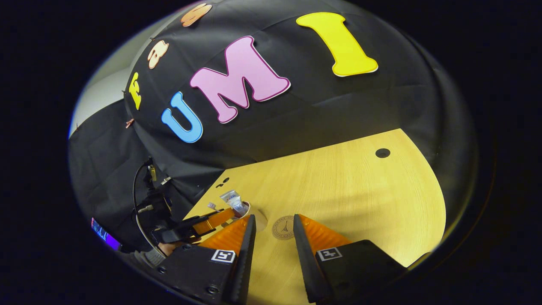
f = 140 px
Let me know the depth of the paste at pixel (234,201). Give it in cm. Just the number. -> 33.9
Which has the lower depth value, the coaster at pixel (282,227) or the table at pixel (361,203)? -> table
Now determine: the surface at (305,87) or the surface at (232,173), which is farther from the camera? -> surface at (232,173)
